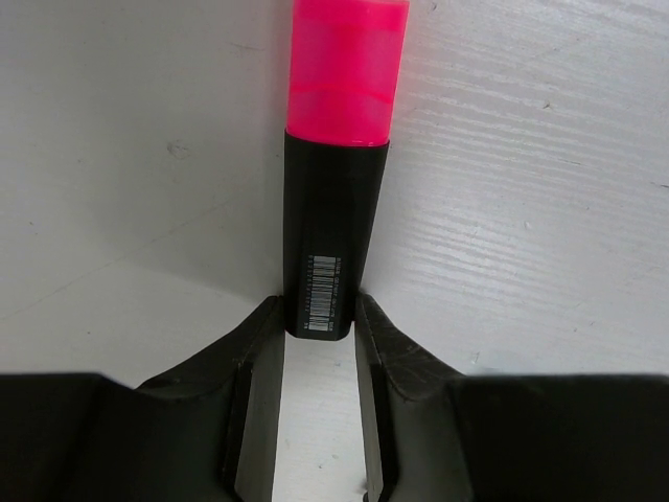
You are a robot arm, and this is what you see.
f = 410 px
Operator: Depth reading at the surface at [298, 463] in meters? Number only.
Robot: 0.207
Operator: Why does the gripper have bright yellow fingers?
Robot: The gripper's fingers are actually black, not yellow.
Operator: Of the surface at [37, 277] and the pink-black marker at [337, 157], which is a longer way from the camera?
Robot: surface at [37, 277]
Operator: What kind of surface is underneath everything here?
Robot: It is a pale, whitish surface with some scuffs and fine marks.
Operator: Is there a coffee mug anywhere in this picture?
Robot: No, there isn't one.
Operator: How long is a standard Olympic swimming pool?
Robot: An Olympic swimming pool is 50 metres long.
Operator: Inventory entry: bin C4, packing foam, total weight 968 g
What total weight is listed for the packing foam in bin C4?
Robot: The listed total weight is 968 g.
